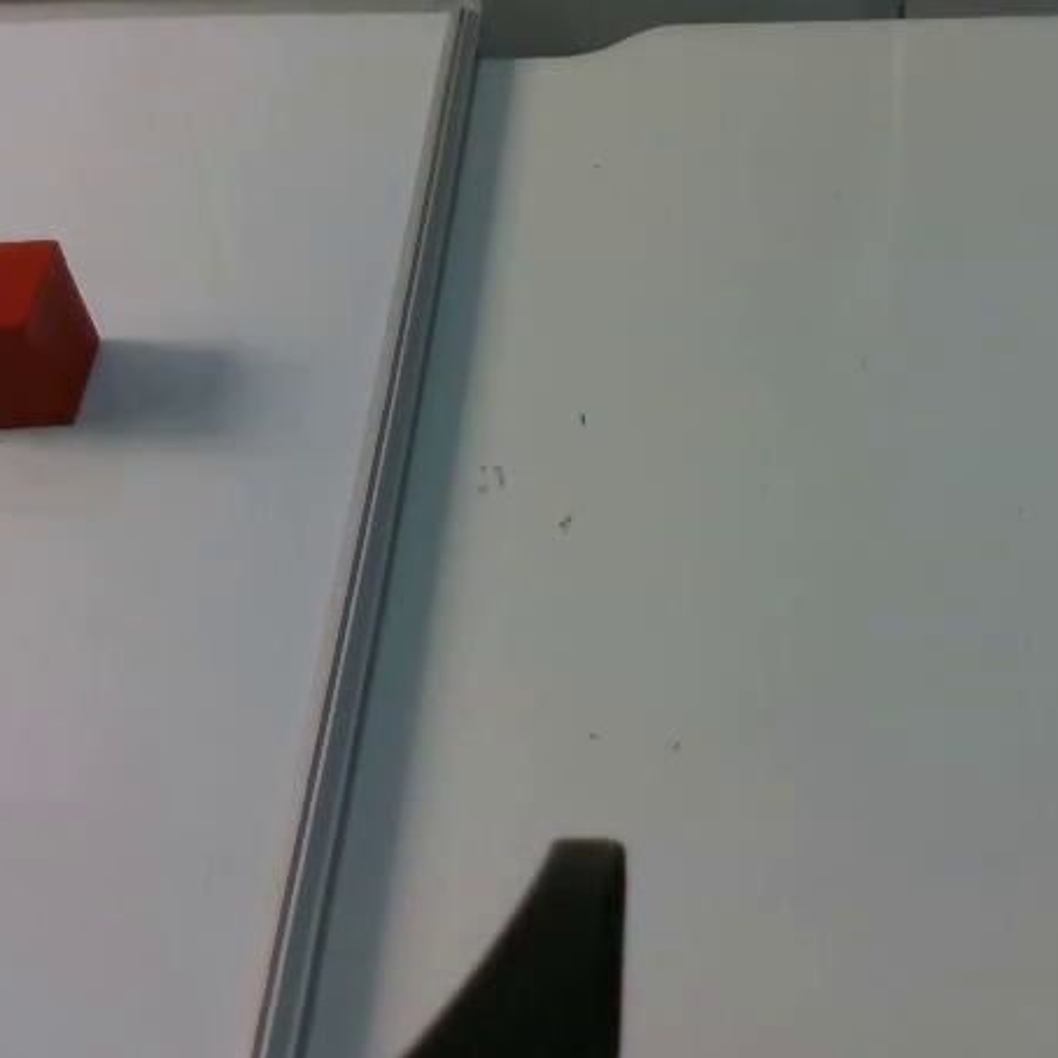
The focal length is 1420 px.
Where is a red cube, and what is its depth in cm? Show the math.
Pixel: (15, 332)
Endpoints: (18, 243), (18, 427)
Size in the image = 427 − 243 = 184 px
True size ≈ 6.8 cm
Depth = focal length × true size ÷ size in the image = 1420 × 6.8 ÷ 184 = 52.5 cm
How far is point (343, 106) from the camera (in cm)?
67.9
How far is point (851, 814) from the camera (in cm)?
43.1
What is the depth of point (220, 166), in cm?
65.1
